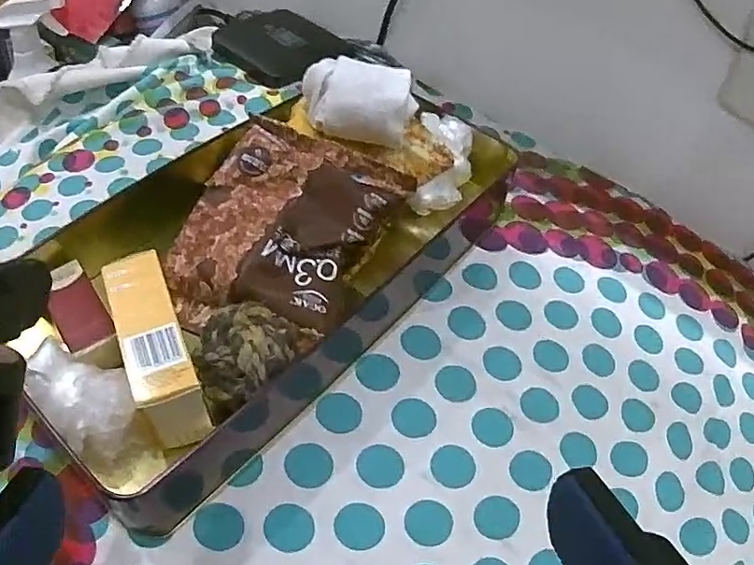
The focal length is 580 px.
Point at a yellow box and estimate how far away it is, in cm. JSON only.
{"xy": [155, 357], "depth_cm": 24.8}
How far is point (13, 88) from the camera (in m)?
0.456
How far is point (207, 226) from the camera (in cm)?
32.1
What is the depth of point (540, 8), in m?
0.404
